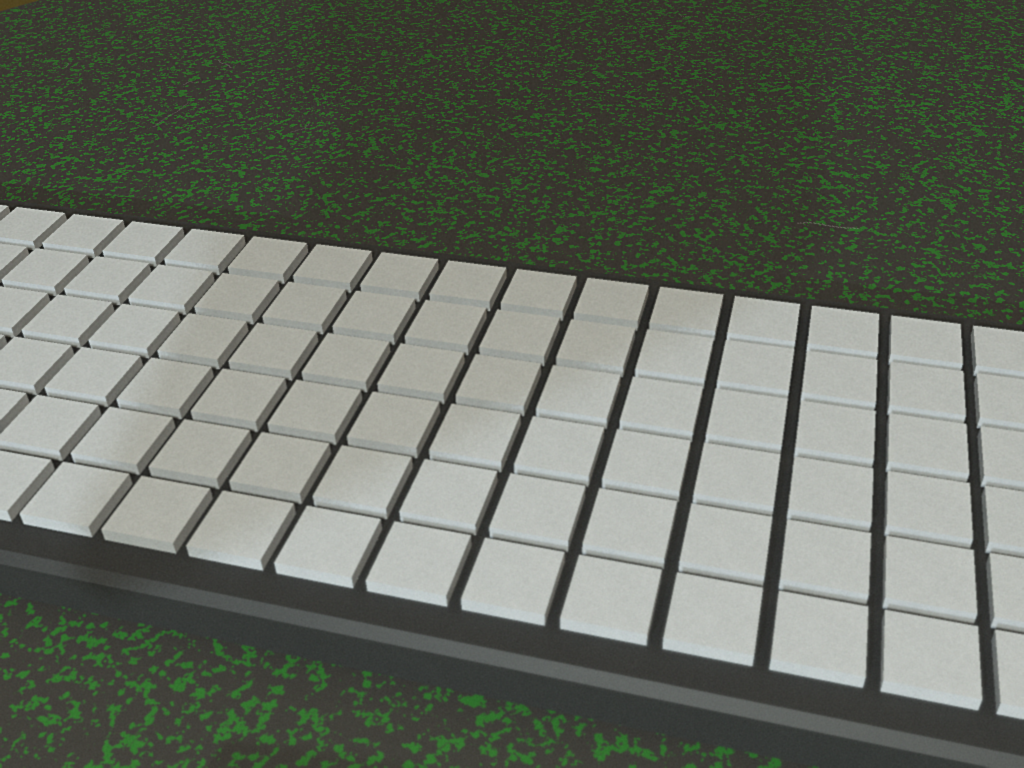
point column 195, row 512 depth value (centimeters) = 23
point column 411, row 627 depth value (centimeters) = 21
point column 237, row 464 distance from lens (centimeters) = 25
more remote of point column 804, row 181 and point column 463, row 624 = point column 804, row 181
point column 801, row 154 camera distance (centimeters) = 38
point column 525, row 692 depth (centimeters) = 21
